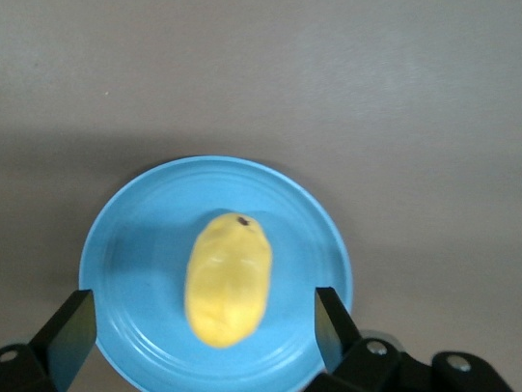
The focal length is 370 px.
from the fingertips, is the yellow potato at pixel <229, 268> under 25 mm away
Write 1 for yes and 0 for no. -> 0
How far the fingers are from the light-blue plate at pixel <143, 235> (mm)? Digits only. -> 133
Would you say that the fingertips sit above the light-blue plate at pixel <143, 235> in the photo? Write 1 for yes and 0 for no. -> 0
